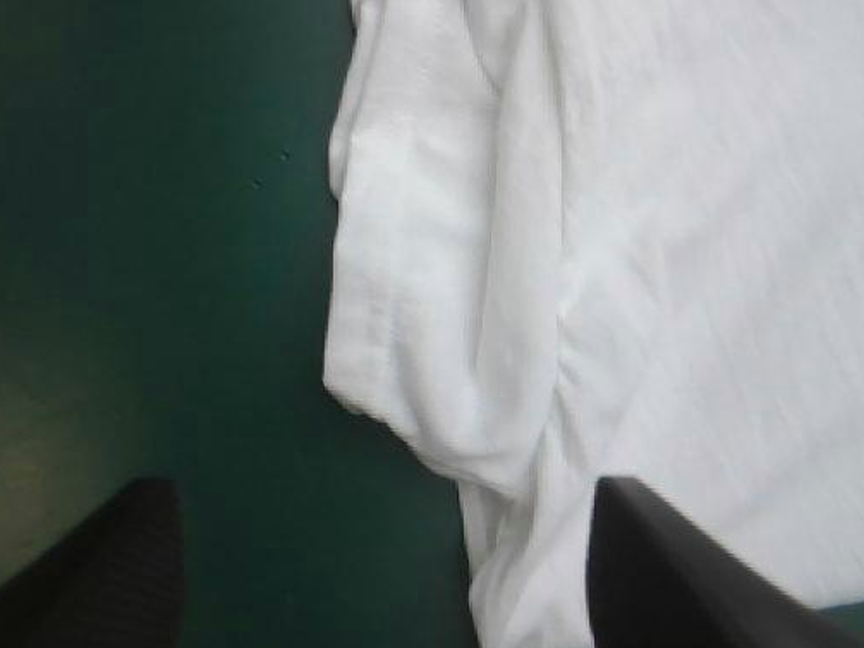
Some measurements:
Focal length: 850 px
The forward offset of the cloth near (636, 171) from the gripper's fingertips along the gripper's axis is 173 mm.
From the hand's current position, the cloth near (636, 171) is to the right.
